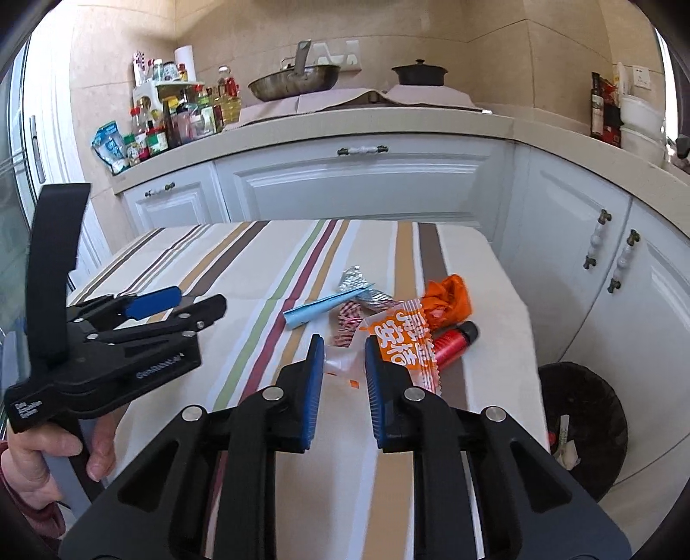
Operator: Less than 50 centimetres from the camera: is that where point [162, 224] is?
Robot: No.
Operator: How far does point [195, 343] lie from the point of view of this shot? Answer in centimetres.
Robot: 12
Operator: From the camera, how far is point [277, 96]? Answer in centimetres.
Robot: 67
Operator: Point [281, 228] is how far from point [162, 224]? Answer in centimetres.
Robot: 54
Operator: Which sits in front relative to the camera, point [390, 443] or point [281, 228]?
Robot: point [390, 443]
